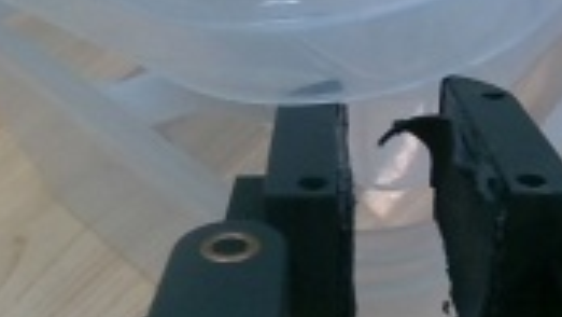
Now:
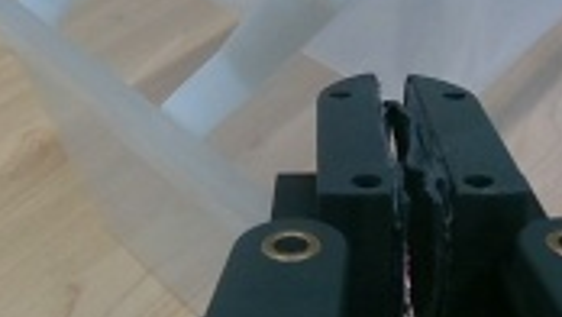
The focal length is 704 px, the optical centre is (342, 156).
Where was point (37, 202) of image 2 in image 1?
out of view
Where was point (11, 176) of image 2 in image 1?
out of view
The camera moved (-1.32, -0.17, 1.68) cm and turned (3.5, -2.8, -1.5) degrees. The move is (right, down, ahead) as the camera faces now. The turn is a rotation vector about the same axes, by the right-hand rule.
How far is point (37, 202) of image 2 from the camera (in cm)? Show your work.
In image 1: out of view, so can't triangulate
Estimated depth ≈ 25.4 cm
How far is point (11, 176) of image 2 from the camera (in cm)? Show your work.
In image 1: out of view, so can't triangulate
Estimated depth ≈ 26.3 cm
